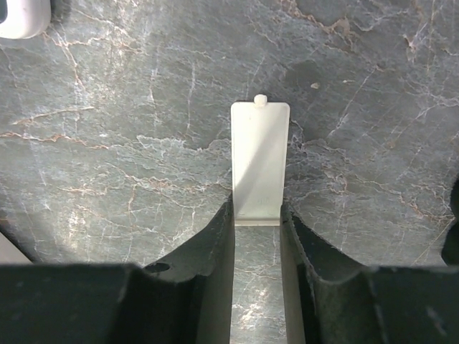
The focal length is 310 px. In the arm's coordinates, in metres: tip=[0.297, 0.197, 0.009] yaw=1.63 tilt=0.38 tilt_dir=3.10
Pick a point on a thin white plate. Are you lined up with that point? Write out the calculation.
Thin white plate: at (259, 117)
Spot straight below the gripper: (258, 205)
Offset right in the image: about 0.001 m
Offset up in the image: about 0.045 m
Image right, in the arm's axes = (cos(yaw), sin(yaw)) = (cos(1.63), sin(1.63)) = (-0.059, 0.998)
Image up, in the arm's axes = (-sin(yaw), cos(yaw)) = (-0.998, -0.059)
Move = offset right * image right + offset up * image up = 0.001 * (-0.059, 0.998) + 0.045 * (-0.998, -0.059) = (-0.045, -0.002) m
Target = tip + move = (0.297, 0.197) + (-0.045, -0.002) = (0.252, 0.195) m
Distance to move = sqrt((-0.045)^2 + (-0.002)^2) = 0.045 m
Lined up (within 0.02 m)? 0.045 >= 0.02, so no
